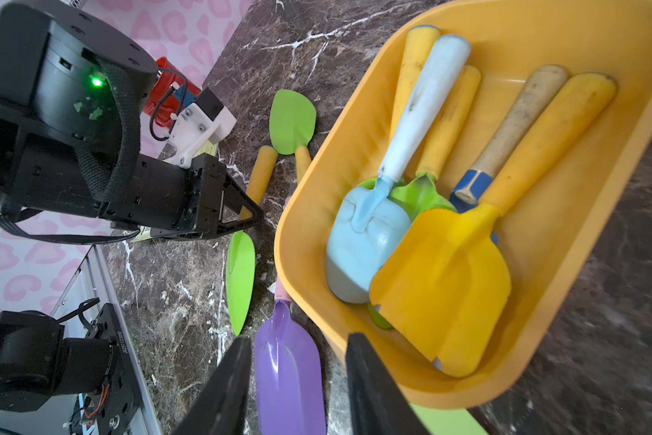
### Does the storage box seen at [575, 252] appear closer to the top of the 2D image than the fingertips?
yes

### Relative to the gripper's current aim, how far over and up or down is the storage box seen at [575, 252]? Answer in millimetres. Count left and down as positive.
[-124, -19]

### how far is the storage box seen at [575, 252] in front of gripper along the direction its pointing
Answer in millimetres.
32

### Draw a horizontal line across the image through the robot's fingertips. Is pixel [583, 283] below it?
no

